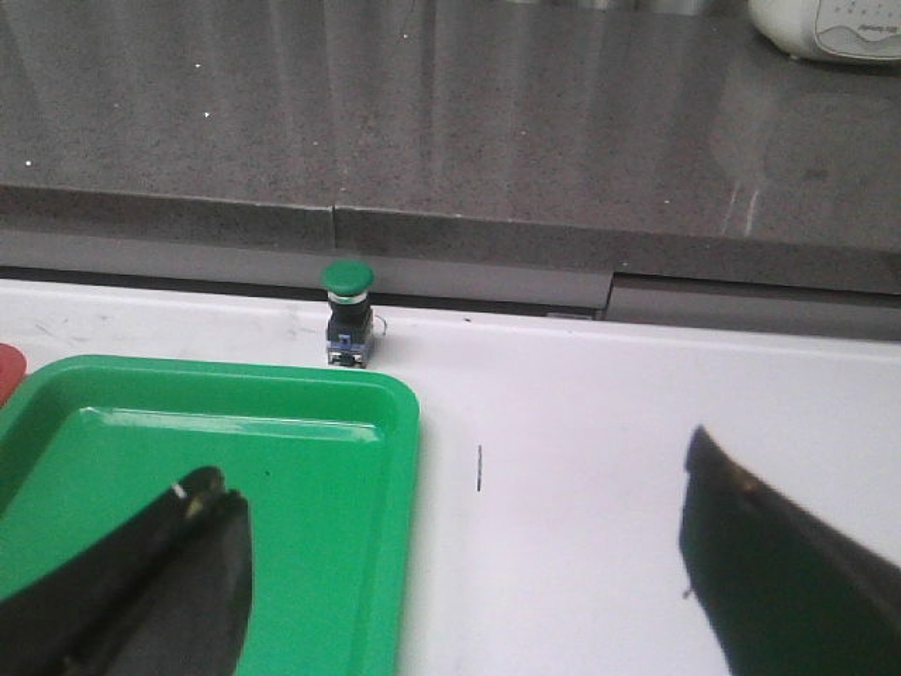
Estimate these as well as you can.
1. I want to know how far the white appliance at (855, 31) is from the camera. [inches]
31.7in
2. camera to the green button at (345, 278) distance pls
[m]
0.493m
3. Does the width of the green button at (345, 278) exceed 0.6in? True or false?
true
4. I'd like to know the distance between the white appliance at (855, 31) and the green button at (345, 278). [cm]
69.5cm
